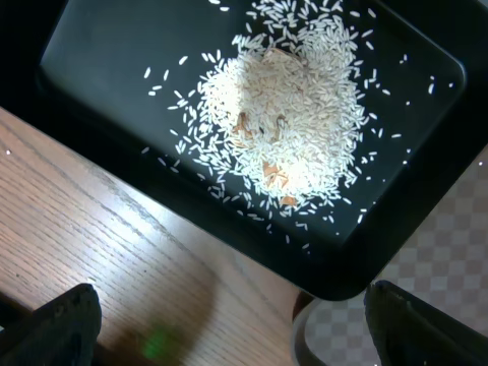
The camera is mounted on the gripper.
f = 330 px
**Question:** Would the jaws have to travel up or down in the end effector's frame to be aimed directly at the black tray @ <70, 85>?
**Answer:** up

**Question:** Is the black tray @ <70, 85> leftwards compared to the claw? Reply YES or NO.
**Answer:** YES

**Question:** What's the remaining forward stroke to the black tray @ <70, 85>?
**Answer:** 157 millimetres

